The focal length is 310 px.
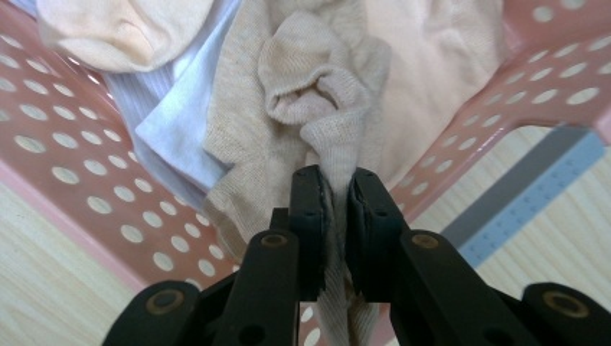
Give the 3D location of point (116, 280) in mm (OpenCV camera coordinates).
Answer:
(-114, 65, 187)

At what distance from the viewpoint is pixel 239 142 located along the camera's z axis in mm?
144

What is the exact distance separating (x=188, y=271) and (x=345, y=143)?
78mm

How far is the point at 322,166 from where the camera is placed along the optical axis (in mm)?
107

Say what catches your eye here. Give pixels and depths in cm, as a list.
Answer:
- beige sock [317, 92]: 12.1 cm

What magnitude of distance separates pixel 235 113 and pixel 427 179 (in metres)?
0.095

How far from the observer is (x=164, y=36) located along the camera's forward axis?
14.0 centimetres

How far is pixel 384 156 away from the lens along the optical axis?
17.2 centimetres

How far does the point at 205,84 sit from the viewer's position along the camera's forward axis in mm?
142

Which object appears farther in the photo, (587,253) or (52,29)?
(587,253)

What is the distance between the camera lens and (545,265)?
199 mm

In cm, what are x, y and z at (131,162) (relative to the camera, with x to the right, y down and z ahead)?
(-8.2, -0.5, 14.7)

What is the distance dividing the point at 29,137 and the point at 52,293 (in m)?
0.128

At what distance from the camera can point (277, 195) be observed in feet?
0.419

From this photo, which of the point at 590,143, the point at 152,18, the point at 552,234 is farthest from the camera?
the point at 552,234

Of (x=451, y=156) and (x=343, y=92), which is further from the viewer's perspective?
(x=451, y=156)

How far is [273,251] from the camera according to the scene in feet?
0.219
